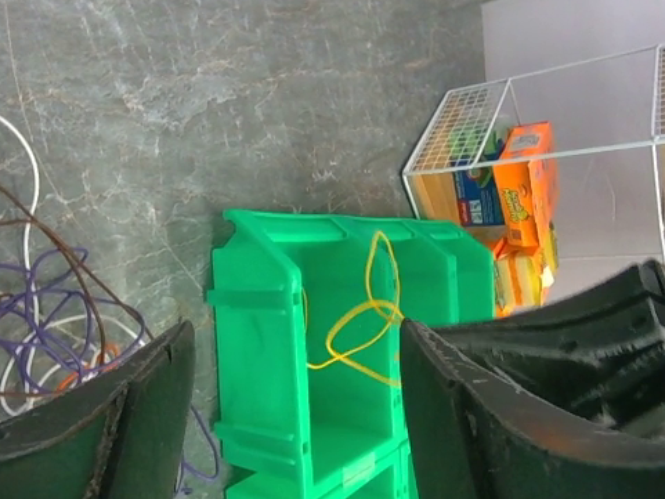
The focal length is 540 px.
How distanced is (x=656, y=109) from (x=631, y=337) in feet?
1.15

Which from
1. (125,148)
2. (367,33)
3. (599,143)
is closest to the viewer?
(125,148)

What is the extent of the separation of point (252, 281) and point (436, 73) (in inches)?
18.88

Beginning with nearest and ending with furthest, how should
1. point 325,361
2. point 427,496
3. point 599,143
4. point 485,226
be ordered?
point 427,496, point 325,361, point 485,226, point 599,143

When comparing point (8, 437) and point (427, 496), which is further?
point (427, 496)

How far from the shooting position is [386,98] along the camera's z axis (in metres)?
0.59

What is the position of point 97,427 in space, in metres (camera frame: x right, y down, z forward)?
(-0.035, 0.026, 0.077)

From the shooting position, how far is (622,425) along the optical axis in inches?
10.30

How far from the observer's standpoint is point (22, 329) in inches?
10.18

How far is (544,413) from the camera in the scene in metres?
0.09

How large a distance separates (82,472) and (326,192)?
0.42 meters

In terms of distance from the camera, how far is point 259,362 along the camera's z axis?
33.5cm

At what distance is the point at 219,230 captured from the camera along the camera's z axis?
37.4 cm

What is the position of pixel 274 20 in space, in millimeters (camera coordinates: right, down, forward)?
(-47, -183, 434)

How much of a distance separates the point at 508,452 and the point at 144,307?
283mm

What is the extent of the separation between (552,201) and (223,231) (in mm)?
475

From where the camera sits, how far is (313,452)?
0.37 meters

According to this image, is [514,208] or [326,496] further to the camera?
[514,208]

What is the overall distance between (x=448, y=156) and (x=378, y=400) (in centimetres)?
30.3

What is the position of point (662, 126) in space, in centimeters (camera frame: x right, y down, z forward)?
(28.9, -10.8, 48.9)

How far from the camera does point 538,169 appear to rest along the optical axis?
2.057 ft

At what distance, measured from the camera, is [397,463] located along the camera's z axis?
0.41 meters

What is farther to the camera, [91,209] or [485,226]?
[485,226]
